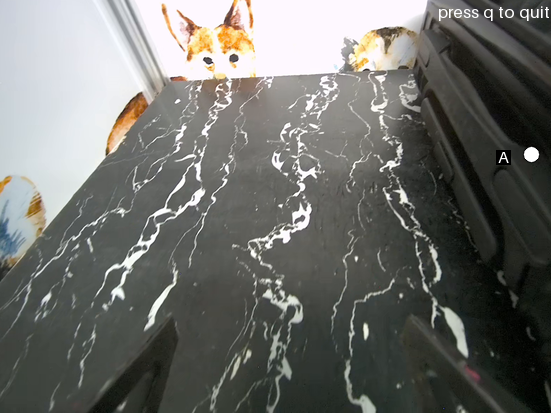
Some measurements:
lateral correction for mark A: right
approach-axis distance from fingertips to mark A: 4.4 centimetres
